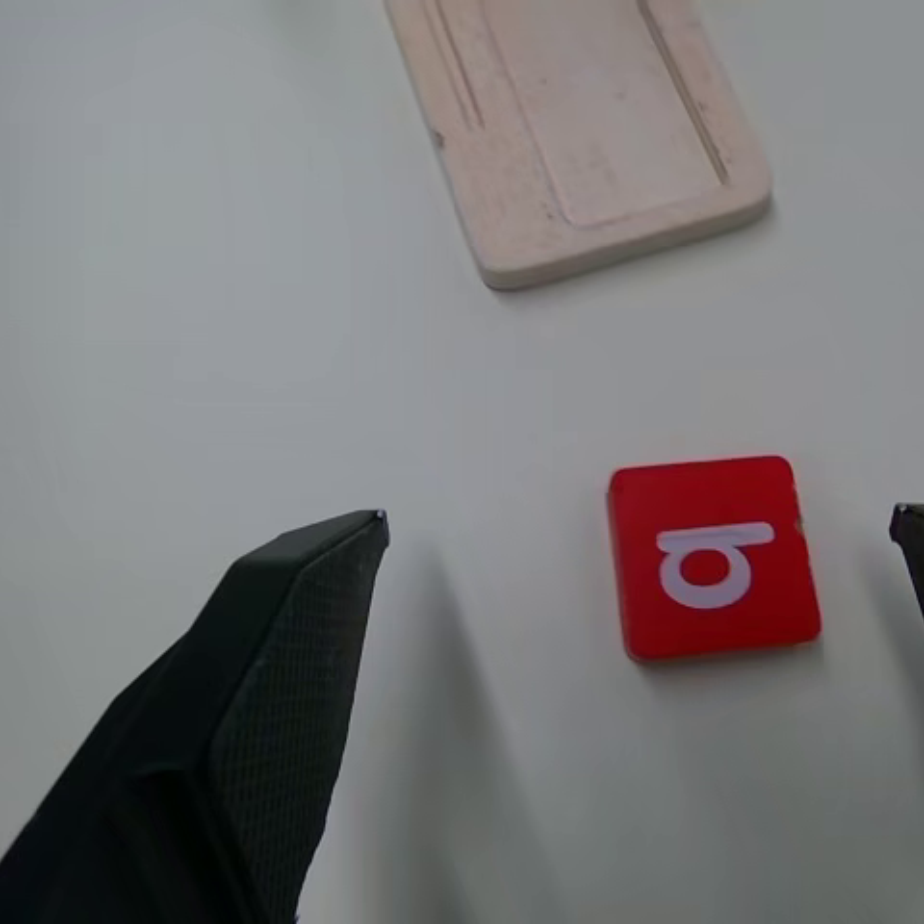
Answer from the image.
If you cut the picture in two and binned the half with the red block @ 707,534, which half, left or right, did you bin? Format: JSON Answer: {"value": "right"}
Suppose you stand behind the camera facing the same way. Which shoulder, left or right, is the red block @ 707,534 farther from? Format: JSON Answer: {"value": "left"}
